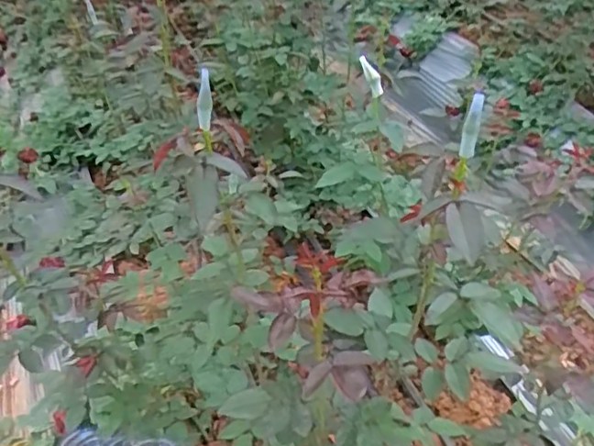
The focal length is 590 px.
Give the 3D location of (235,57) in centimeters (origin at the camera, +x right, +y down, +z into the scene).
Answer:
(-14.4, -38.6, 137.8)

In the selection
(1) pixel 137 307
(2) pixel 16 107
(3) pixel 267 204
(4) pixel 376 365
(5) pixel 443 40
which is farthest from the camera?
(5) pixel 443 40

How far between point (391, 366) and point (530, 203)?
0.37 m

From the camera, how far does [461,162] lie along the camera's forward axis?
0.52 m

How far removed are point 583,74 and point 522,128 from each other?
0.830 ft

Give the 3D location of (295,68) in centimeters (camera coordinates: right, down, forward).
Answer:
(-0.3, -38.9, 149.0)

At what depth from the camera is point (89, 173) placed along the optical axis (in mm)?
1622

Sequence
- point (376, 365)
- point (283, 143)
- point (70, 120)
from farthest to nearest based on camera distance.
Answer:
1. point (70, 120)
2. point (283, 143)
3. point (376, 365)

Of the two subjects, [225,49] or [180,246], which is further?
[225,49]

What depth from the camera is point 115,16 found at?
1.75 meters

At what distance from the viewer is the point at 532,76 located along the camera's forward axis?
81.36 inches

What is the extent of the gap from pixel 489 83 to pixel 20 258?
1899mm

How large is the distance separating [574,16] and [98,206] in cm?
164.1

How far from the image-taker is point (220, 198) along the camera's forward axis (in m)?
0.58

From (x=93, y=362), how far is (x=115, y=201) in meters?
0.72

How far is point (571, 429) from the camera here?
1.11 metres

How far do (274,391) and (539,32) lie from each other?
6.583ft

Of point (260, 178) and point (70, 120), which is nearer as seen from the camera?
point (260, 178)

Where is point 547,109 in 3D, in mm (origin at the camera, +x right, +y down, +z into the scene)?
(851, -384, 2005)

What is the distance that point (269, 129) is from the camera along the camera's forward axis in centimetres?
148.3

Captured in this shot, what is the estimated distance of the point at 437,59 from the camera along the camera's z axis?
260.1 cm

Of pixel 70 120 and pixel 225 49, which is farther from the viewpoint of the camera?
pixel 70 120

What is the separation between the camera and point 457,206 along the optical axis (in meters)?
0.52
